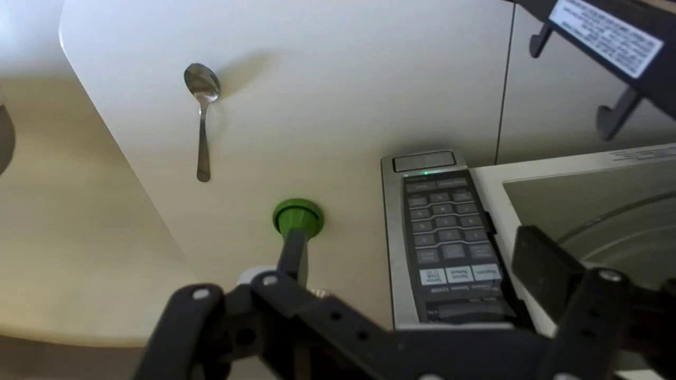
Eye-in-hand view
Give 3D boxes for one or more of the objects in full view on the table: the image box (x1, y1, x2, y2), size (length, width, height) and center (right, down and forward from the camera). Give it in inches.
metal spoon: [184, 63, 221, 182]; [6.2, 1.4, 0.6]; [-6.0, -2.7, 17.7] in

